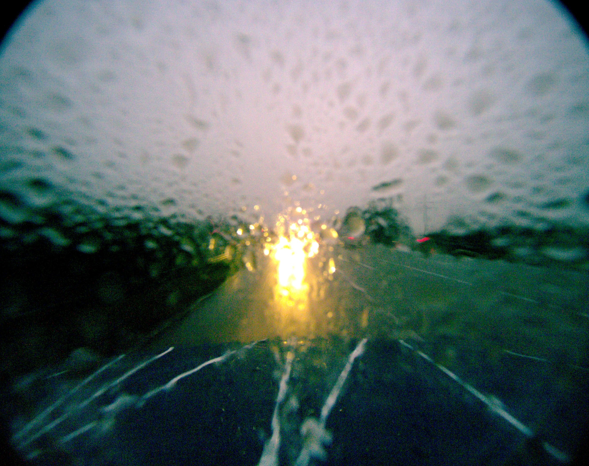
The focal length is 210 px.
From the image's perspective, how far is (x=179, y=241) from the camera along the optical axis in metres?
12.1

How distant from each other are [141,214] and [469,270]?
1593 cm

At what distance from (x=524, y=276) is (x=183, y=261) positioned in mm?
14592

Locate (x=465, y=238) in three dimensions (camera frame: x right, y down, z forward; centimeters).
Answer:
(2488, 42, 3033)

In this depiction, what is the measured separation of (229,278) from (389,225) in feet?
200

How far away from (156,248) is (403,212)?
218 ft

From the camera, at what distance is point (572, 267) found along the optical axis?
8551 millimetres

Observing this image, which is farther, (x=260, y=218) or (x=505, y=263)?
(x=260, y=218)

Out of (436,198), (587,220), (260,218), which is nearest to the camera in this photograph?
(436,198)

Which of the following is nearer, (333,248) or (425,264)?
(425,264)

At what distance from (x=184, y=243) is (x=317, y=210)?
89.2ft

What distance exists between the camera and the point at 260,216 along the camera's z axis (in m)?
38.4

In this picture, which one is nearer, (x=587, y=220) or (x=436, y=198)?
(x=436, y=198)

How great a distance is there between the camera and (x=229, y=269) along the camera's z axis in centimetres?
953

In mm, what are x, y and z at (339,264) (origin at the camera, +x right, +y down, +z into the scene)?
(2325, 1568, 11086)

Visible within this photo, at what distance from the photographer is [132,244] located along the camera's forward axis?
879 centimetres

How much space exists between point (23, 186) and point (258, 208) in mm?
29961

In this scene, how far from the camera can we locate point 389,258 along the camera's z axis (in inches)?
519

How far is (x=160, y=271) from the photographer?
9.30 m

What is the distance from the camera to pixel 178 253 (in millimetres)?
11552

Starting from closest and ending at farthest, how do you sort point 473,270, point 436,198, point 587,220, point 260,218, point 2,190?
point 436,198, point 473,270, point 2,190, point 587,220, point 260,218

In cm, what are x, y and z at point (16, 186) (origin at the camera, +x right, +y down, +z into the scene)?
(-1157, -200, 856)

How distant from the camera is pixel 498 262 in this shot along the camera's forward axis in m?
10.0
